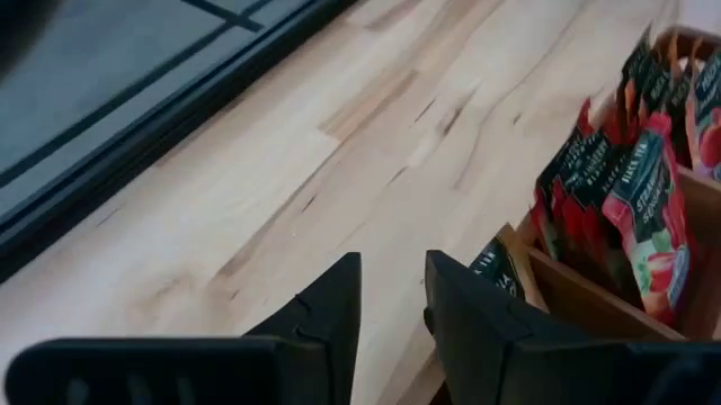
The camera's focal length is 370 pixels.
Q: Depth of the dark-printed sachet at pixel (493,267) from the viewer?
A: 11.8 cm
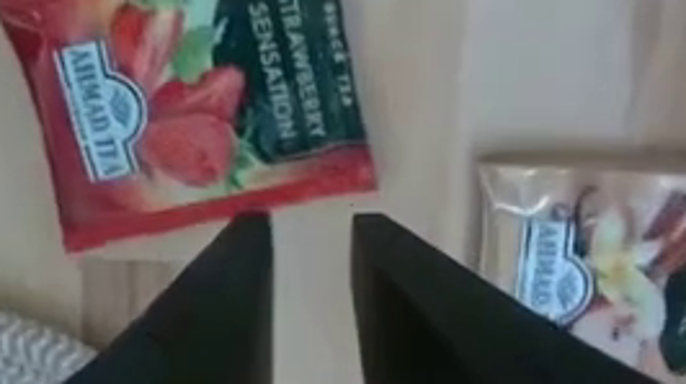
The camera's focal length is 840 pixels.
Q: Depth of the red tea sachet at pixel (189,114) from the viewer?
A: 18.9 cm
